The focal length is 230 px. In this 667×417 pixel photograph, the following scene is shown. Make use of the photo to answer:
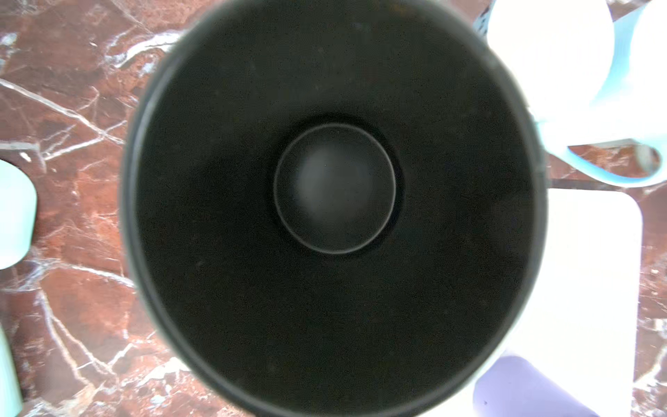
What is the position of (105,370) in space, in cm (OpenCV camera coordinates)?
(-20.4, 13.7, 21.0)

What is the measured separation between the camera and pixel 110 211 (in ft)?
0.679

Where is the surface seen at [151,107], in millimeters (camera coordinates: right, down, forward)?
(-36, -18, 46)

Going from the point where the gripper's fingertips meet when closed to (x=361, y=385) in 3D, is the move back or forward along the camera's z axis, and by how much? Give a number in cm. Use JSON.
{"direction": "back", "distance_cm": 3.8}

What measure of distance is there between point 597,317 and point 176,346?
41.2 centimetres

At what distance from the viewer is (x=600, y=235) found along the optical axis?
265 mm

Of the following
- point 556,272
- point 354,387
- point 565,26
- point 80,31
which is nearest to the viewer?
point 354,387

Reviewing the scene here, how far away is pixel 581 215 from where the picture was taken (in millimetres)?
261

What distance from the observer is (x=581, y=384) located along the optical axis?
0.880 feet

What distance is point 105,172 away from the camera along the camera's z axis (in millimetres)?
205

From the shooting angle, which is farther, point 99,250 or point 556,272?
point 556,272

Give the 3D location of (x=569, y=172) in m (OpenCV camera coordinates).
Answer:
(0.265, -0.037, 0.261)

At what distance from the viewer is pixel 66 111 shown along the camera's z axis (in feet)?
0.657

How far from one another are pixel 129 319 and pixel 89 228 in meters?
0.084

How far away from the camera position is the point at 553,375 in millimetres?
264

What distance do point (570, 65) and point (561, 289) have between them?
0.227m

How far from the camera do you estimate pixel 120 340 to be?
0.211 m

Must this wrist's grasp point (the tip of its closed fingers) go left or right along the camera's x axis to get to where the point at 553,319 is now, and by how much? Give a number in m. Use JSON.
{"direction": "right", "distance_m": 0.249}

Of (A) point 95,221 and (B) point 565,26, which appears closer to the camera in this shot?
(B) point 565,26

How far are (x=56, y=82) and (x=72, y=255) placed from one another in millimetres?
139

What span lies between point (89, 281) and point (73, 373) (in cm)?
7.8

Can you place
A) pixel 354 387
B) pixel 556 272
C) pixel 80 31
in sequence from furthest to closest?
pixel 556 272, pixel 80 31, pixel 354 387

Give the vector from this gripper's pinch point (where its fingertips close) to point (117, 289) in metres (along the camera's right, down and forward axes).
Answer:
(-0.192, 0.017, 0.115)

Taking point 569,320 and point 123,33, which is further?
point 569,320

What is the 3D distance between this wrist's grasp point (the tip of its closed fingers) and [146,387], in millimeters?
233

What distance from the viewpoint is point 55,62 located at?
0.198m

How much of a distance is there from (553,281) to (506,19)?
10.28 inches
